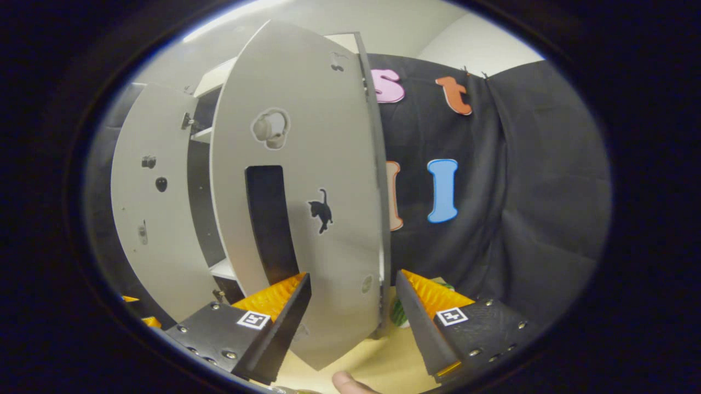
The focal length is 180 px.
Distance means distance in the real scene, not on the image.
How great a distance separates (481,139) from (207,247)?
122.6 centimetres

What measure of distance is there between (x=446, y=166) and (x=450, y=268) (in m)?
0.587

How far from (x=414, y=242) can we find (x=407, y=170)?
35.0 cm

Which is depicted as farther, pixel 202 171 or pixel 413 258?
pixel 413 258

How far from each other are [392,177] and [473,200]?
436 mm

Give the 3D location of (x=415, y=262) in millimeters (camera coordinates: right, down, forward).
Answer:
(295, 321, 724)

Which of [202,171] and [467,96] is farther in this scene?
[467,96]

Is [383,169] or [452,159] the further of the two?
[452,159]

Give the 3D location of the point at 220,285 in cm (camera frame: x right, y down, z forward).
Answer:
(-40.6, 29.8, 37.1)

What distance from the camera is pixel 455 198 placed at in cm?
68.8

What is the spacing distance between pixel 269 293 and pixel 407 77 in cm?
96.2

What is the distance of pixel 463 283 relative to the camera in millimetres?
764

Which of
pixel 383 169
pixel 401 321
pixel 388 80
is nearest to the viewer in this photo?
pixel 383 169

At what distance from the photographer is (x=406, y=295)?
110 millimetres

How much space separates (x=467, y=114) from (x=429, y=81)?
0.269 m

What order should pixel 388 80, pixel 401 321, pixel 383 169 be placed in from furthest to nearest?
pixel 388 80 → pixel 401 321 → pixel 383 169

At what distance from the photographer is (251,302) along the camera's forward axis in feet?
0.265

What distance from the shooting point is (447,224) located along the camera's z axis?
703 mm

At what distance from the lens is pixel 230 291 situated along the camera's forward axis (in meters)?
0.409

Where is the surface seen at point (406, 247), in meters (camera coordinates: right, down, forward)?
(0.240, 0.227, 0.709)

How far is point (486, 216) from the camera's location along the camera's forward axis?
0.704 meters

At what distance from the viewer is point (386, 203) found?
317 mm

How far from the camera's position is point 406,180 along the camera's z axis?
2.184ft
